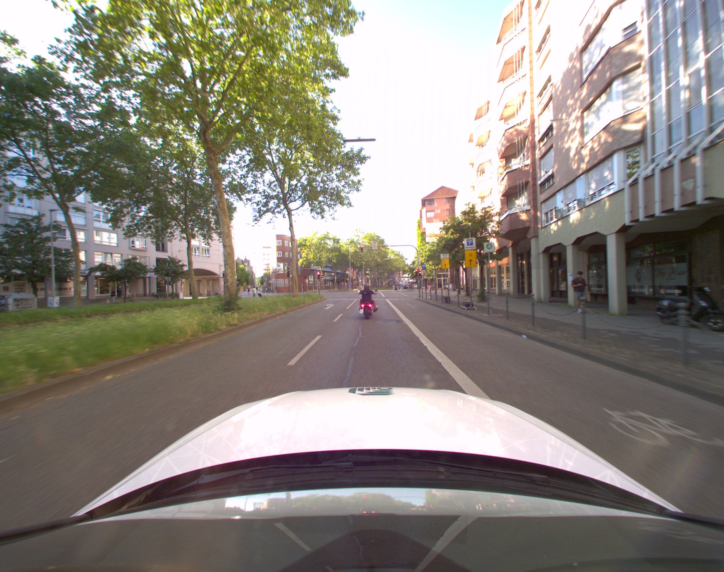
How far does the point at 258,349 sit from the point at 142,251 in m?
45.2

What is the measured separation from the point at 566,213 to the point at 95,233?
49231mm

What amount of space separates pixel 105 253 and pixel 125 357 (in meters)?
42.3

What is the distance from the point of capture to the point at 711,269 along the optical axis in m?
9.31

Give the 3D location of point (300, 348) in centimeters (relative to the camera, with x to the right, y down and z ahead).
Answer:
(-161, 154, 655)

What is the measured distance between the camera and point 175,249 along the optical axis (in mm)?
44812

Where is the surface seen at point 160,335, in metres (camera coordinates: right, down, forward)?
(-5.08, 1.25, 6.67)

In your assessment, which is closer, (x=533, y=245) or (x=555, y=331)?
(x=555, y=331)

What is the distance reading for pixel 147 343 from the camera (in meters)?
6.14

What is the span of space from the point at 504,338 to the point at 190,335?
28.1 ft

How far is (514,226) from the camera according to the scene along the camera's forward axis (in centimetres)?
1873

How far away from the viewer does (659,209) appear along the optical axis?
826cm

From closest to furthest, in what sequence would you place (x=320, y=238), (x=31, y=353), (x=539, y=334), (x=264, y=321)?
(x=31, y=353)
(x=539, y=334)
(x=264, y=321)
(x=320, y=238)

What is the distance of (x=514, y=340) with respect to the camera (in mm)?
7170

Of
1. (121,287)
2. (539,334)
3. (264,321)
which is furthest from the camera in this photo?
(121,287)

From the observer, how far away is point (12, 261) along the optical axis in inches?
953

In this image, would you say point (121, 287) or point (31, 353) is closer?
point (31, 353)

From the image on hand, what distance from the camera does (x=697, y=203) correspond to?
23.0 feet

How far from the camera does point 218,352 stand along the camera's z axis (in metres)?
6.35

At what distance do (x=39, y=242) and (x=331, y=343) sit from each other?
35.3m

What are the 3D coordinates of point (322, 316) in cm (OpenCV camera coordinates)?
(-222, 155, 1344)

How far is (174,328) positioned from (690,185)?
569 inches

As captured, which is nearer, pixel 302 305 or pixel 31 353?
pixel 31 353
